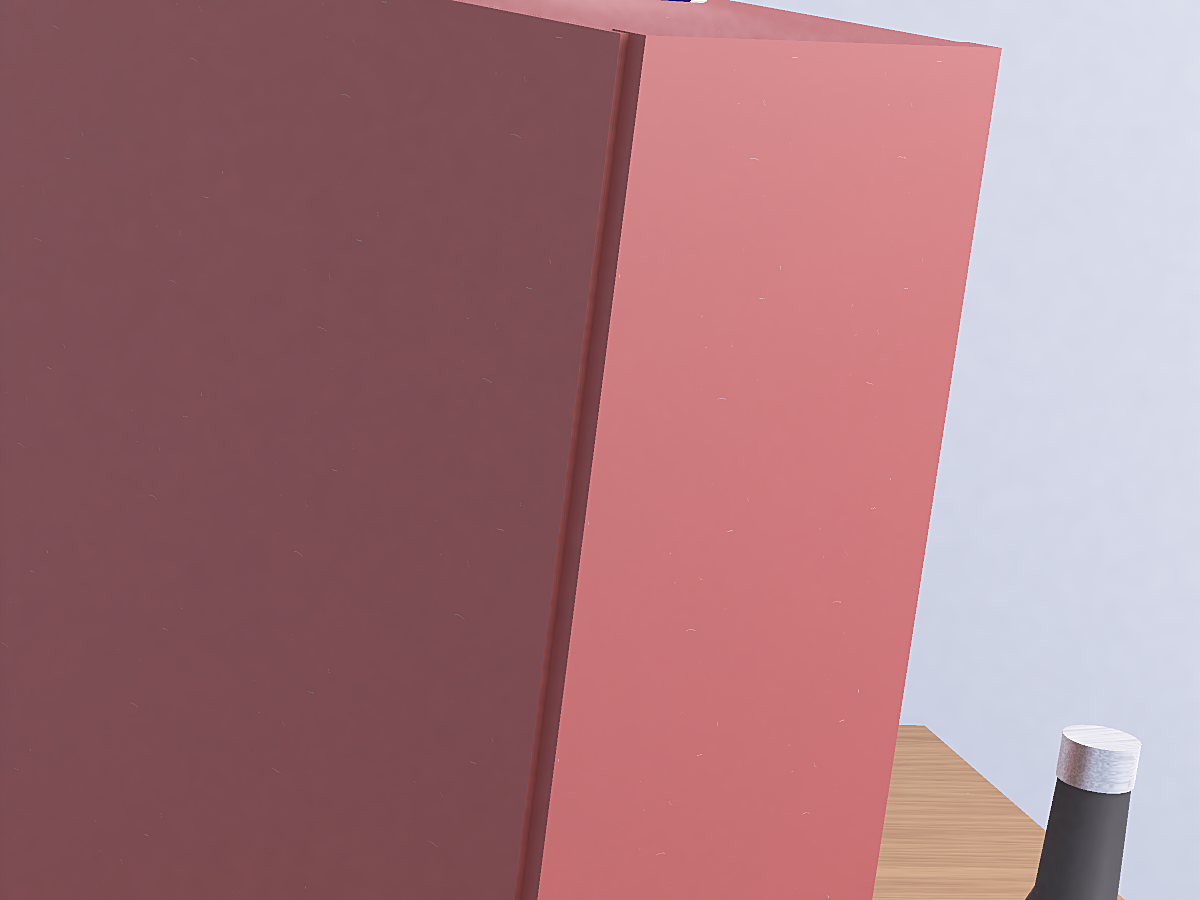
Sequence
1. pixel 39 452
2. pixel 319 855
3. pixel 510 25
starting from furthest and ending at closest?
1. pixel 39 452
2. pixel 319 855
3. pixel 510 25

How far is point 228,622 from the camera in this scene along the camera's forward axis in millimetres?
965

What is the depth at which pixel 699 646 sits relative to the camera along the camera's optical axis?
91.3 cm

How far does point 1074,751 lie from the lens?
43.77 inches

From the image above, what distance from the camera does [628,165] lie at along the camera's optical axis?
83.6 centimetres

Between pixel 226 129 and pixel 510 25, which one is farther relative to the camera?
pixel 226 129

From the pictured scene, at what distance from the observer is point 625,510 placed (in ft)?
2.857

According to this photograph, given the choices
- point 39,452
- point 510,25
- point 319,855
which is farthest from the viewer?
point 39,452

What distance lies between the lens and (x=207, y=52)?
0.949 metres

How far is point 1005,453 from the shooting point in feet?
12.753

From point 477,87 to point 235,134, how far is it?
11.0 cm

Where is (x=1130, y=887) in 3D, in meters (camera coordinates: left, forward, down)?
(-0.697, 3.856, 0.575)

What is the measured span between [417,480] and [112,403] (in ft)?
0.489

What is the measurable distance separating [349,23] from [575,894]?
27.6cm

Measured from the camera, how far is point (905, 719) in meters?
4.019

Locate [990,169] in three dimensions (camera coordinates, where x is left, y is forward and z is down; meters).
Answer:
(-0.513, 3.852, -0.368)

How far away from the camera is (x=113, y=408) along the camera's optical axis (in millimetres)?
997

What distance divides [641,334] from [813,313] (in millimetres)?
81

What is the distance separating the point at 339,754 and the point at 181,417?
0.128 metres

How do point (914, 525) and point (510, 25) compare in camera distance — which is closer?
point (510, 25)

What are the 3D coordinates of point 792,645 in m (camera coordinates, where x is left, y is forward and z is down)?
(-0.062, 0.950, 0.063)

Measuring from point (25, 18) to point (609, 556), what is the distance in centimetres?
30.5
